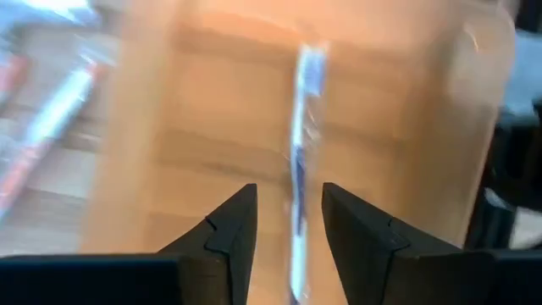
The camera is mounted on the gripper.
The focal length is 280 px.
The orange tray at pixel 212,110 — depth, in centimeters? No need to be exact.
I'd say 19 centimeters.
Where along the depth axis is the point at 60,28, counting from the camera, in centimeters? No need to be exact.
It's 18 centimeters away.
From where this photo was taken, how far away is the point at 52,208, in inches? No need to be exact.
The camera is 7 inches from the point at 52,208.
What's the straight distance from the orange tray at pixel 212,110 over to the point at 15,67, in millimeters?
That's roughly 129 millimeters.
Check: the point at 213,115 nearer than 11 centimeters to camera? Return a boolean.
false
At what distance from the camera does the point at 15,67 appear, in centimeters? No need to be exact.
Somewhere near 18 centimeters.
